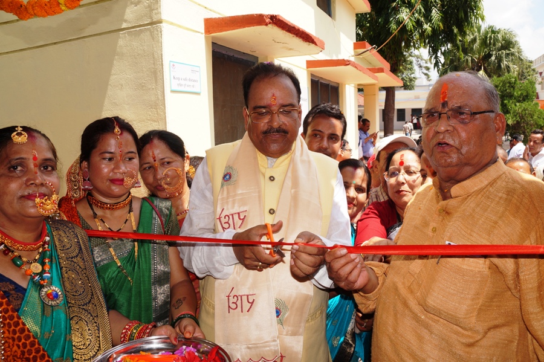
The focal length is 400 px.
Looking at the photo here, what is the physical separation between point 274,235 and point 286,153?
1.78 ft

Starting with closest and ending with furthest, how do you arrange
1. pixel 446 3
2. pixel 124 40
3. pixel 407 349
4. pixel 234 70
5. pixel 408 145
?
1. pixel 407 349
2. pixel 408 145
3. pixel 124 40
4. pixel 234 70
5. pixel 446 3

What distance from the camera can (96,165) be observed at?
2.65m

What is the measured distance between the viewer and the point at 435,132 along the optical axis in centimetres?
205

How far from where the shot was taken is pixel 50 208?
7.01 ft

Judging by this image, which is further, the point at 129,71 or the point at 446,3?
the point at 446,3

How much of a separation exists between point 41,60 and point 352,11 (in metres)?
11.5

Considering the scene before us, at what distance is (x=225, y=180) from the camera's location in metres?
2.53

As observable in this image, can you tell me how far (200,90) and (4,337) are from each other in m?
4.66

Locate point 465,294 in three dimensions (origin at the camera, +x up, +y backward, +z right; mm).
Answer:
(-511, -1819, 871)

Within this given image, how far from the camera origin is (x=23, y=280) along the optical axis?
2.10 metres

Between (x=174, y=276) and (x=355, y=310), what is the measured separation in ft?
4.46

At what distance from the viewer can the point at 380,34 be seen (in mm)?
17297

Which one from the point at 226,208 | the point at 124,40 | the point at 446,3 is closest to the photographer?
the point at 226,208

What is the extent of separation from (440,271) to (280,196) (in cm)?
97

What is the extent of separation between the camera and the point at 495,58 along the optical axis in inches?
1288

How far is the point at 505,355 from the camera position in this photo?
182 centimetres

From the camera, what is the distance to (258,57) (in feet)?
26.5

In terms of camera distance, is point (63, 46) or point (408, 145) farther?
point (63, 46)

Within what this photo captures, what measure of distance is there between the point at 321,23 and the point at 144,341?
1078cm

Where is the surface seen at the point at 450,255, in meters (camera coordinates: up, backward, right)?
(-0.36, -1.95, 0.86)

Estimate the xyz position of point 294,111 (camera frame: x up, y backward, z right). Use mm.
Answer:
(424, -2467, 134)

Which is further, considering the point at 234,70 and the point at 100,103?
the point at 234,70
